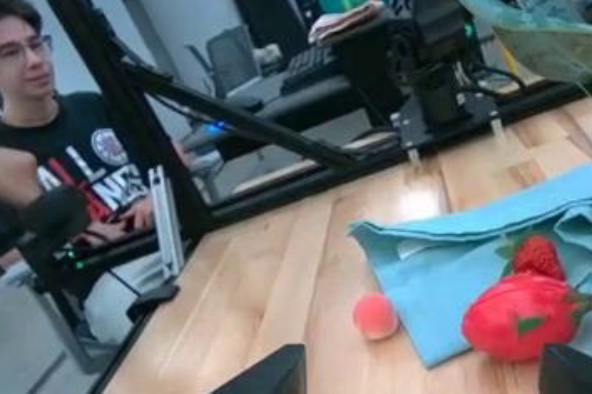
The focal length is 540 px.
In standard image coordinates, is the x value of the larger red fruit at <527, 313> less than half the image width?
no

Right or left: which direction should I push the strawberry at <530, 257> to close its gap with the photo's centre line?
left

